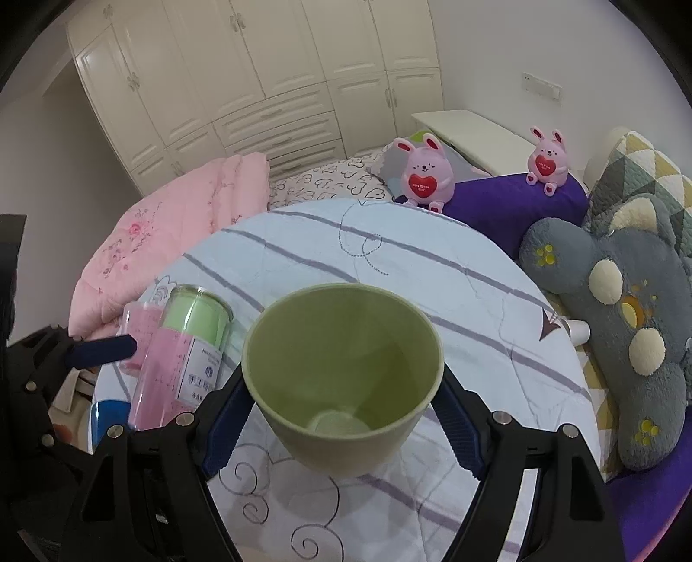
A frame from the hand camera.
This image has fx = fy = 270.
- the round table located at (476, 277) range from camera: 21.5 cm
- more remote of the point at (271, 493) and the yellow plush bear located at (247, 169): No yellow plush bear in this image
